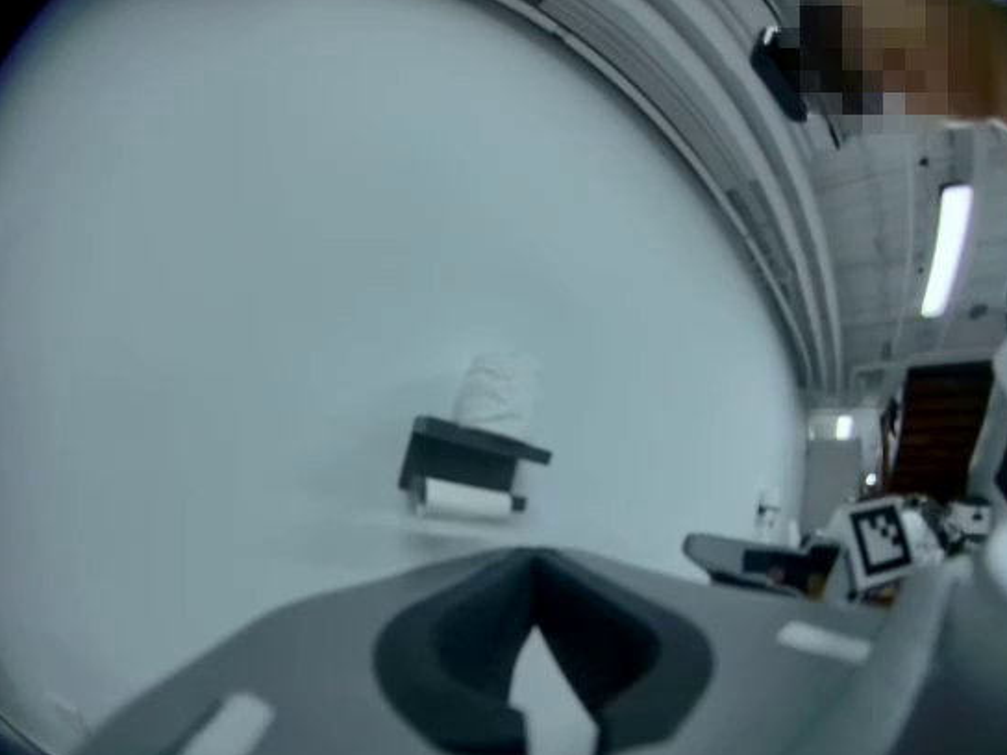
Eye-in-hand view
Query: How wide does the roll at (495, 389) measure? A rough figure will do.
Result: around 0.09 metres
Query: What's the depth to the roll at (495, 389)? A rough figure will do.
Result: around 0.33 metres
